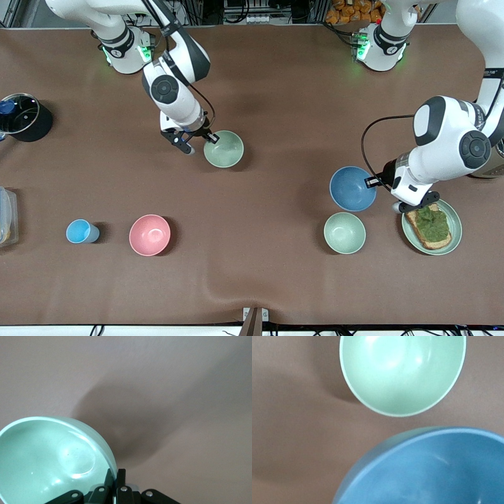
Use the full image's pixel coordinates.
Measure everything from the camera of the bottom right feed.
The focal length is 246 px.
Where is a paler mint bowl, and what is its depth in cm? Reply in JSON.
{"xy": [403, 350], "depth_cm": 29.5}
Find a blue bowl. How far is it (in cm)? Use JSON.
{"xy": [444, 503], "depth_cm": 19.4}
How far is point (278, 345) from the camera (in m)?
0.282
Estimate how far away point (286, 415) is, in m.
0.307
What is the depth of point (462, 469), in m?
0.180
